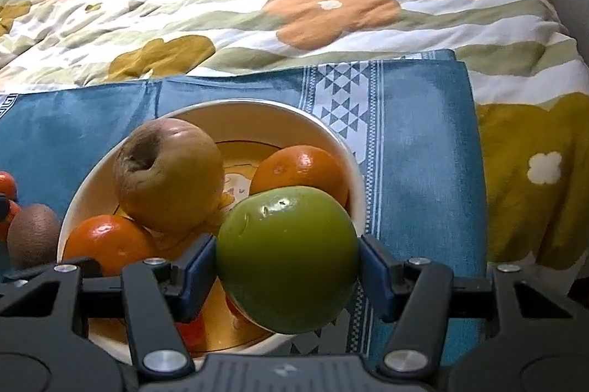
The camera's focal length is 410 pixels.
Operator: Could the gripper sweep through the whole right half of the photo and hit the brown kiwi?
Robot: no
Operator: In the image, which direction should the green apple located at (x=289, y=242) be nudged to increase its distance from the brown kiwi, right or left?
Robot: right
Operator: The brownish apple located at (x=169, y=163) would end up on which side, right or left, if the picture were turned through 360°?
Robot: left
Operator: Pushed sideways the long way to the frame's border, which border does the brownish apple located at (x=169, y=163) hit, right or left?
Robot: right
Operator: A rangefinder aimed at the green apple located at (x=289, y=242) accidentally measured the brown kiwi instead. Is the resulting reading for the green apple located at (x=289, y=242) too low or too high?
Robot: too high
